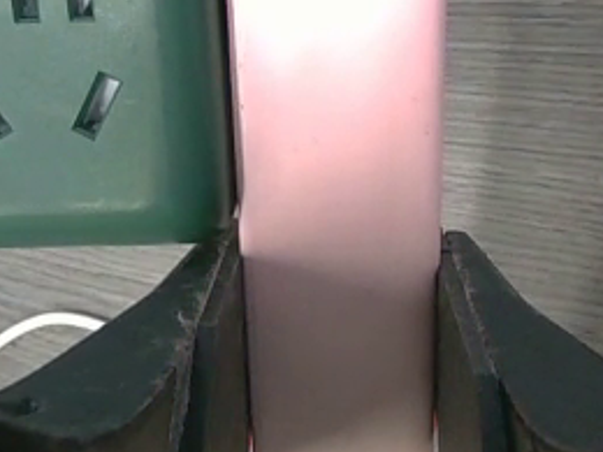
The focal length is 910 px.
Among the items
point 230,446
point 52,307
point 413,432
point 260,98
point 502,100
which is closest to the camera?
point 230,446

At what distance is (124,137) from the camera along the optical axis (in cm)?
10.8

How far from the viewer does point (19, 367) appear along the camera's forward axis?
343 mm

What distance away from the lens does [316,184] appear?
0.385ft

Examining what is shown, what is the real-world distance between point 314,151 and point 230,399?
0.121 ft

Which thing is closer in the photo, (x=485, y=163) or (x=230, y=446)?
(x=230, y=446)

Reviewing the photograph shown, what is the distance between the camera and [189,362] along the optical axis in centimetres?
9.1

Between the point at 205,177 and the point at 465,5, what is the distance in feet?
0.459

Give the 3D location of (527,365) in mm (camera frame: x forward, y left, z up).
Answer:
(87, -22, -13)

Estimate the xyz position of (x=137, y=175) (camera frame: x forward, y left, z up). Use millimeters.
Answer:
(110, 19, 6)

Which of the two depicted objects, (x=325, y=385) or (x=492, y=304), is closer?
(x=492, y=304)

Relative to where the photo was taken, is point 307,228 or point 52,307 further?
point 52,307

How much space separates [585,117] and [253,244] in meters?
0.123

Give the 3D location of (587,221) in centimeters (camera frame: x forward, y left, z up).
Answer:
(21.6, -6.9, 0.1)

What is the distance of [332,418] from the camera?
0.434 ft

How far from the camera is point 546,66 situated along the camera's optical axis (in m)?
0.219

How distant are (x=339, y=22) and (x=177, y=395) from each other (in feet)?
0.161

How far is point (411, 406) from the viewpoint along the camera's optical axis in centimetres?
13.2

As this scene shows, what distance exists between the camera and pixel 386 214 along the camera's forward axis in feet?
0.391

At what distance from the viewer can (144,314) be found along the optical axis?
10.4 cm

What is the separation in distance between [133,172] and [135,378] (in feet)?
0.106

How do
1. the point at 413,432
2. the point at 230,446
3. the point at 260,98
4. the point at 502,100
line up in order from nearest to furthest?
the point at 230,446, the point at 260,98, the point at 413,432, the point at 502,100

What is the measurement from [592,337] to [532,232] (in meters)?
0.029
